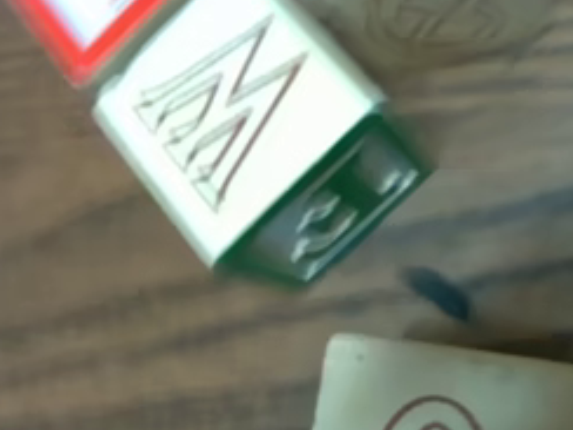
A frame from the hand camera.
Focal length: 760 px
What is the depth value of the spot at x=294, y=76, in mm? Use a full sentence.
The z-distance from the camera to the spot at x=294, y=76 is 100 millimeters.
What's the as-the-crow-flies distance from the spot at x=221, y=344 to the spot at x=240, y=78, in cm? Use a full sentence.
The 3D distance between the spot at x=221, y=344 and the spot at x=240, y=78 comes to 5 centimeters.
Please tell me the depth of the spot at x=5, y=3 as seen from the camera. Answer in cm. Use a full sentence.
The z-distance from the camera to the spot at x=5, y=3 is 17 centimeters.
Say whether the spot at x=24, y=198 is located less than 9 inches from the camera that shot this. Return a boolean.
true
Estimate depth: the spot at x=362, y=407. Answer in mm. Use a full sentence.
Along the camera's viewing axis, the spot at x=362, y=407 is 88 millimeters out.
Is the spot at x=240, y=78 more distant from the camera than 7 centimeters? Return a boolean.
true
